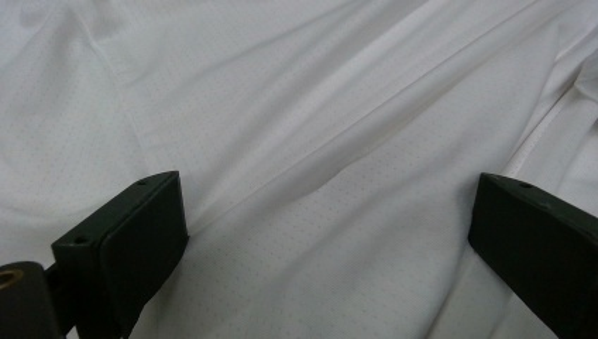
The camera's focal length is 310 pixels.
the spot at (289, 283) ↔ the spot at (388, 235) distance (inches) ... 1.5
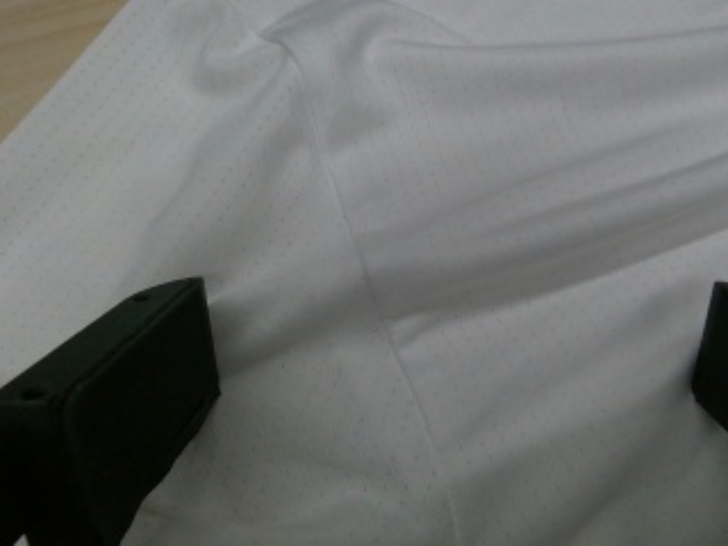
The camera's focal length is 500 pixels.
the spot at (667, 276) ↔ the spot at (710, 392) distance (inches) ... 1.7
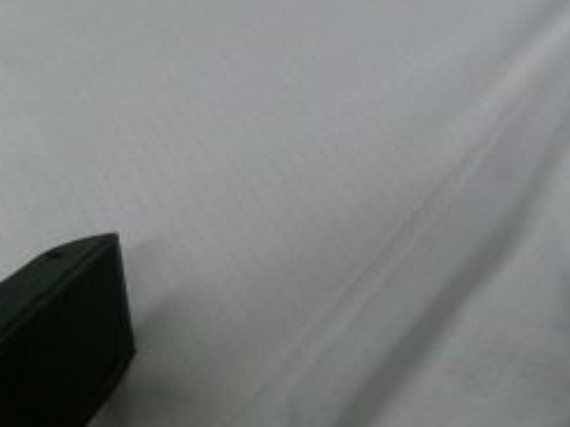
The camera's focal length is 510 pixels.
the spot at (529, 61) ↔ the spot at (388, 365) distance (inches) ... 4.6
